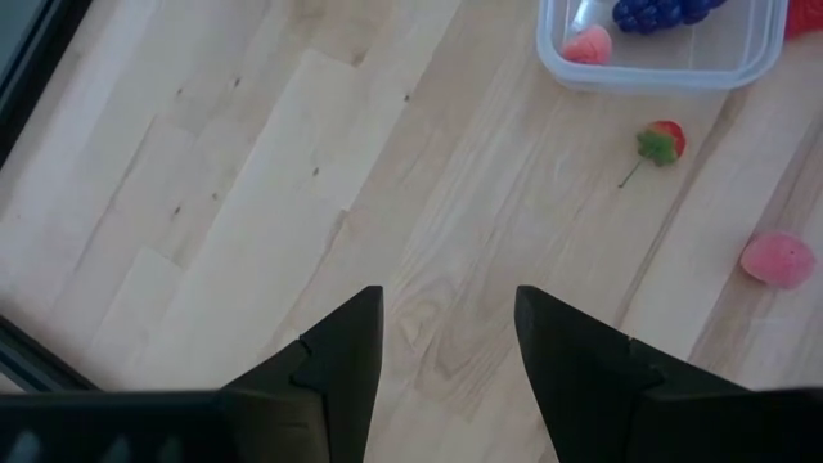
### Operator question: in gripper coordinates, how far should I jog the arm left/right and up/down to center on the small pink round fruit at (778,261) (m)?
right by 0.190 m, down by 0.036 m

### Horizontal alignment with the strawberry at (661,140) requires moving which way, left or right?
right

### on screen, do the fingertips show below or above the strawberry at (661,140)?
below

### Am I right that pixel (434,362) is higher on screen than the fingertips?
no

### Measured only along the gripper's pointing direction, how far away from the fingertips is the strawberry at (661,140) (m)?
0.154 m

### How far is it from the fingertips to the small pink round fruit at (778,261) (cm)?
22.4 cm

